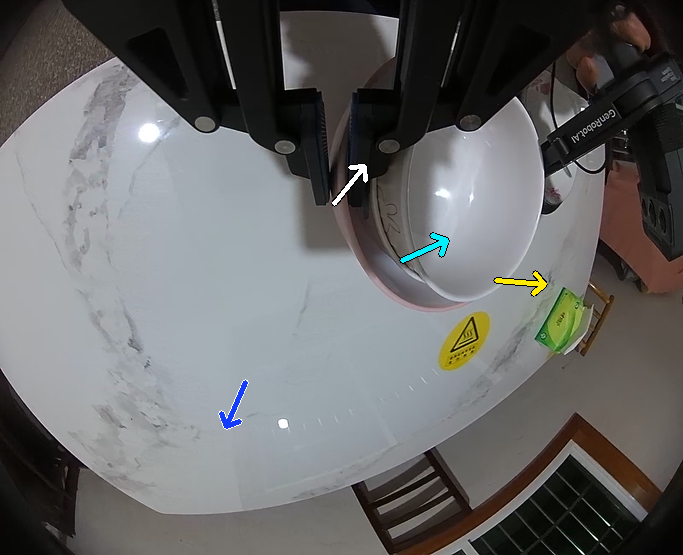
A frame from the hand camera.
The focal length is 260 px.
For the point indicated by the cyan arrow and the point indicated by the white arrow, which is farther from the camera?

the point indicated by the cyan arrow

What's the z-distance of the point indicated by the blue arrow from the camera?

~237 millimetres

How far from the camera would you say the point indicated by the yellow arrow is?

~380 millimetres

